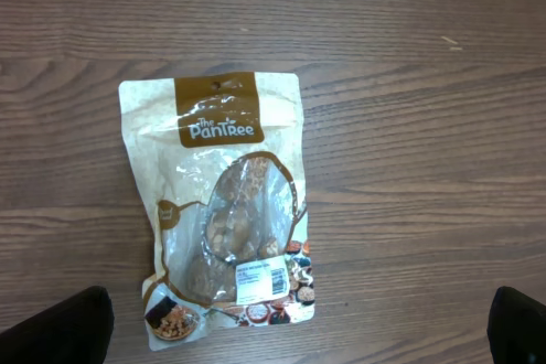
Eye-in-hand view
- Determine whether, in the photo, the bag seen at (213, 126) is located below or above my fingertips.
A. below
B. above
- B
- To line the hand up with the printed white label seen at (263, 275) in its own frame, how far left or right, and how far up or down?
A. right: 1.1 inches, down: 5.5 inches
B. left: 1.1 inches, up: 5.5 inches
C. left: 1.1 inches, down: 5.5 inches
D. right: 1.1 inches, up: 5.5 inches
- C
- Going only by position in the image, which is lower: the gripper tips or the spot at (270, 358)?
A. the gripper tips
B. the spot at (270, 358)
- B
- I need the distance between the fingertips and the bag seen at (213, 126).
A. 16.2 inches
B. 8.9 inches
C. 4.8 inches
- B
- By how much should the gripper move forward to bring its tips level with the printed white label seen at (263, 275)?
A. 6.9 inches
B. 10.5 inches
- A
